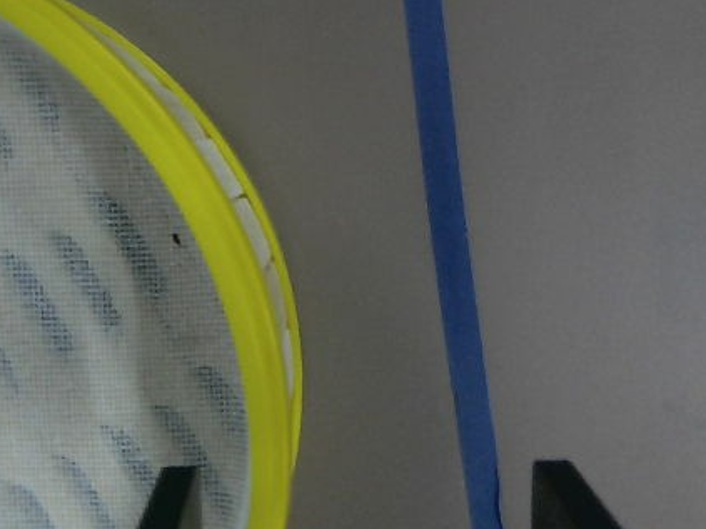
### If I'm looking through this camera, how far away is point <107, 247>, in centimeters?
19.0cm

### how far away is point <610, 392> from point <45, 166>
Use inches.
6.4in

